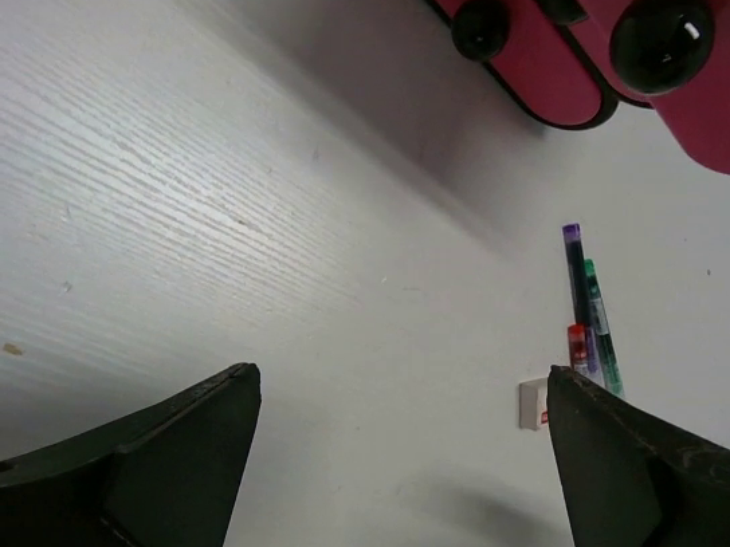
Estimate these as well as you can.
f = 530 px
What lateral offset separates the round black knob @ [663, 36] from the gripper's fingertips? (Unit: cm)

right by 7.8

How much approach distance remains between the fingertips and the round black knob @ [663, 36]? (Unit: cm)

8.4

